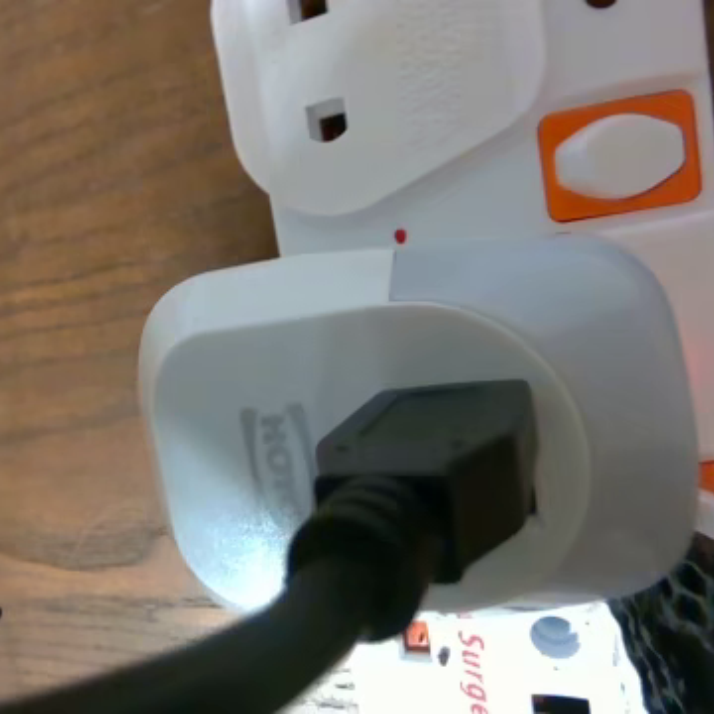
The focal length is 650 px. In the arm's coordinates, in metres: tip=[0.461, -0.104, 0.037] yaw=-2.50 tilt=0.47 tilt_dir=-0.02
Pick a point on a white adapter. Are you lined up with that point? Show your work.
White adapter: at (280, 338)
Where the gripper would land: (262, 590)
Gap right in the image ≈ 0.005 m
Gap up in the image ≈ 0.039 m
Image right, in the arm's axes = (cos(yaw), sin(yaw)) = (cos(-2.50), sin(-2.50)) = (-0.801, -0.598)
Image up, in the arm's axes = (-sin(yaw), cos(yaw)) = (0.598, -0.801)
Move = gap right * image right + gap up * image up = 0.005 * (-0.801, -0.598) + 0.039 * (0.598, -0.801) = (0.019, -0.034) m
Goal = tip + move = (0.461, -0.104) + (0.019, -0.034) = (0.480, -0.138) m
Distance to move = sqrt(0.019^2 + (-0.034)^2) = 0.039 m
Lined up (within 0.02 m)? 0.039 >= 0.02, so no
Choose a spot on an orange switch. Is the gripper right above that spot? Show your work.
Orange switch: at (594, 129)
Where the gripper would land: (262, 590)
Gap right in the image ≈ 0.041 m
Gap up in the image ≈ 0.067 m
Image right, in the arm's axes = (cos(yaw), sin(yaw)) = (cos(-2.50), sin(-2.50)) = (-0.801, -0.598)
Image up, in the arm's axes = (-sin(yaw), cos(yaw)) = (0.598, -0.801)
Move = gap right * image right + gap up * image up = 0.041 * (-0.801, -0.598) + 0.067 * (0.598, -0.801) = (0.007, -0.078) m
Goal = tip + move = (0.461, -0.104) + (0.007, -0.078) = (0.468, -0.182) m
Distance to move = sqrt(0.007^2 + (-0.078)^2) = 0.078 m
Lined up (within 0.02 m)? 0.078 >= 0.02, so no
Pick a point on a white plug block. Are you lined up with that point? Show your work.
White plug block: at (377, 86)
Where the gripper would land: (262, 590)
Gap right in the image ≈ 0.011 m
Gap up in the image ≈ 0.074 m
Image right, in the arm's axes = (cos(yaw), sin(yaw)) = (cos(-2.50), sin(-2.50)) = (-0.801, -0.598)
Image up, in the arm's axes = (-sin(yaw), cos(yaw)) = (0.598, -0.801)
Move = gap right * image right + gap up * image up = 0.011 * (-0.801, -0.598) + 0.074 * (0.598, -0.801) = (0.035, -0.066) m
Goal = tip + move = (0.461, -0.104) + (0.035, -0.066) = (0.496, -0.170) m
Distance to move = sqrt(0.035^2 + (-0.066)^2) = 0.075 m
Lined up (within 0.02 m)? 0.075 >= 0.02, so no
